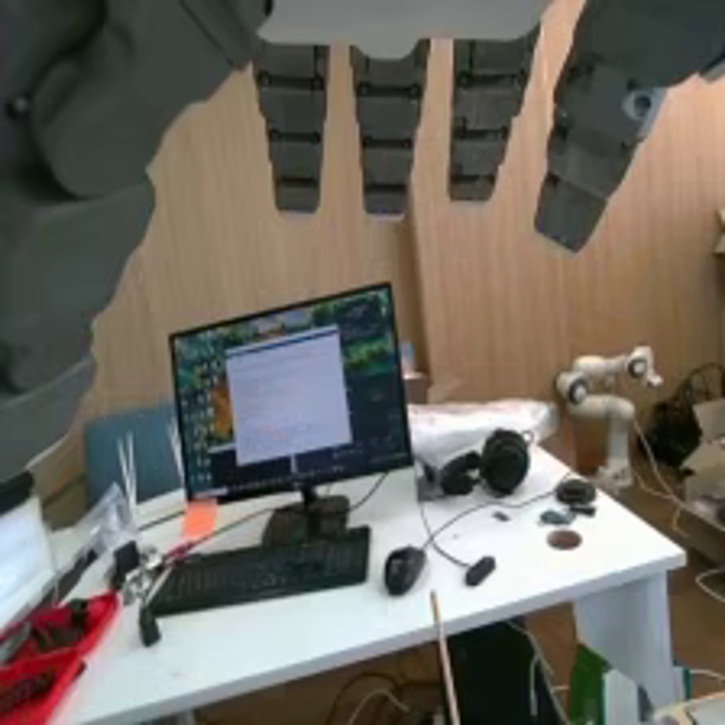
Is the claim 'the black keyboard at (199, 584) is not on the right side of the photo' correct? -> yes
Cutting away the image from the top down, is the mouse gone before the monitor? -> no
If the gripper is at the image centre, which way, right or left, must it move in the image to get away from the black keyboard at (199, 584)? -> right
